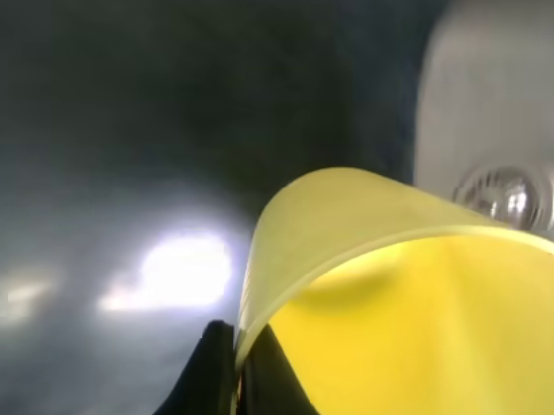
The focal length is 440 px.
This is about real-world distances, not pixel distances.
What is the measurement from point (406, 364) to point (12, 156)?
0.172 meters

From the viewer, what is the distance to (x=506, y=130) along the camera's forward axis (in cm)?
24.5

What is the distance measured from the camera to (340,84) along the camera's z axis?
212mm

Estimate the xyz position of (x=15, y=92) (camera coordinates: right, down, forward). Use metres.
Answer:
(-0.109, -0.048, 0.169)

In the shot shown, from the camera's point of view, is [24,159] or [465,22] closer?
[24,159]

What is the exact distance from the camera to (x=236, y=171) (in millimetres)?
204

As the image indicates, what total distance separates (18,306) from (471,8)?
255mm

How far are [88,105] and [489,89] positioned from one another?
0.196 meters

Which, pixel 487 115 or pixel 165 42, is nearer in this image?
pixel 165 42

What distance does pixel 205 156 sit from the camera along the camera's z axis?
198 mm

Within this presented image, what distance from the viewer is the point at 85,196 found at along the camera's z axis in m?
0.185

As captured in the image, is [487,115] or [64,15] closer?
[64,15]

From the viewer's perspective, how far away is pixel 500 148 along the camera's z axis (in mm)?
246

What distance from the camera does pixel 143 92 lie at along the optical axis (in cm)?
18.5

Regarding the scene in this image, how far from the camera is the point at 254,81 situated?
199 mm

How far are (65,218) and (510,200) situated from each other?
9.04 inches

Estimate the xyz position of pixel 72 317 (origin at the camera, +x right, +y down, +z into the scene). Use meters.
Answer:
(-0.096, 0.052, 0.193)

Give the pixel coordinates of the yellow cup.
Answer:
(440,336)
